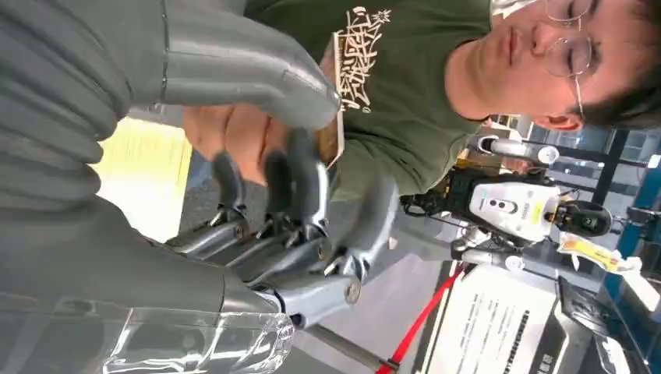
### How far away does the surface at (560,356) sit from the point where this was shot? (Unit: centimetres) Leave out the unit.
592.0

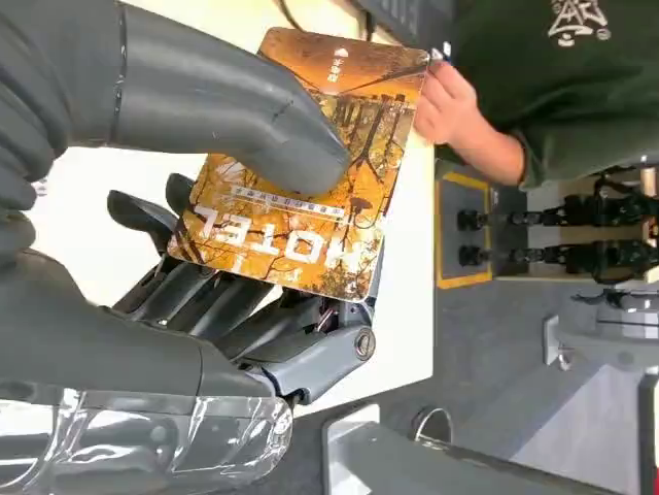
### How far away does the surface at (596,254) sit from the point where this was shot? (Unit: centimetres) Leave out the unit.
171.7

